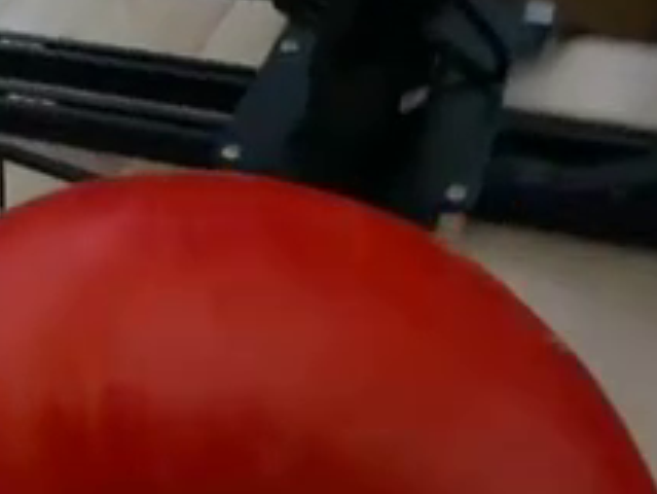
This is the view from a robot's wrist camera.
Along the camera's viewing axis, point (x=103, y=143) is 52.8 cm out.
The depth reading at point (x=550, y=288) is 47.4 cm.
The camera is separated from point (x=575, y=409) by 7.2 cm.
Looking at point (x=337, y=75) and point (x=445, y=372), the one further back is point (x=337, y=75).
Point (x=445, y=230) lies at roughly 48.8 cm from the camera.
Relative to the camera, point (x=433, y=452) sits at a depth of 6.5 cm.
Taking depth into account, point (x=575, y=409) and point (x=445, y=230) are 41.8 cm apart.
